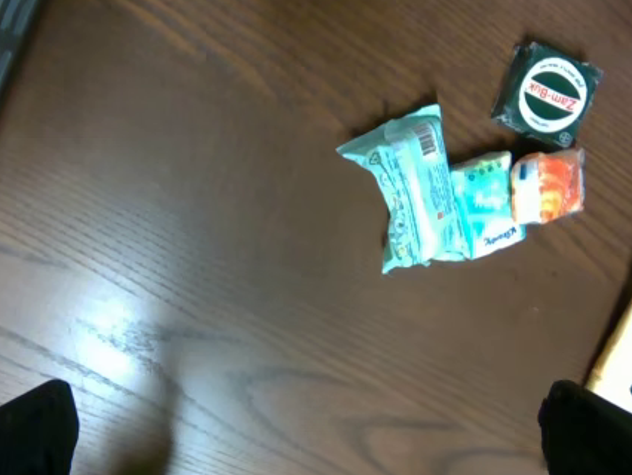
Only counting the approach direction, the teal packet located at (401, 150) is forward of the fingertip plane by 26.8 centimeters.
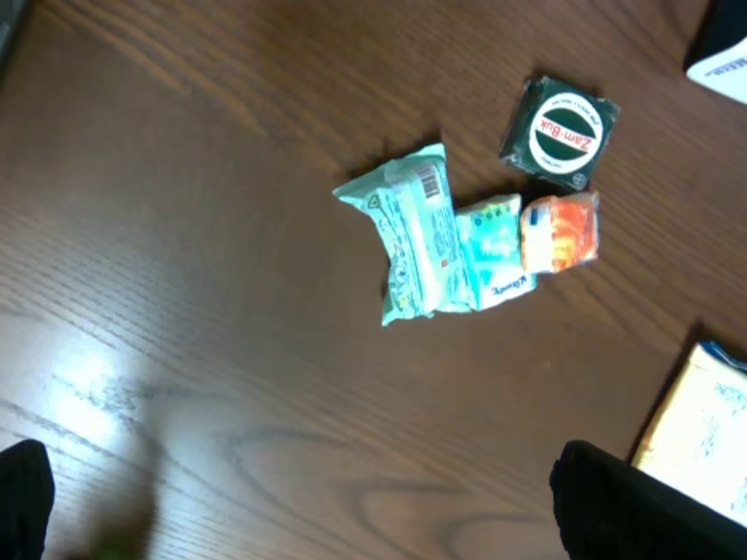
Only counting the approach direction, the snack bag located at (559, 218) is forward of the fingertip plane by 26.8 centimeters.
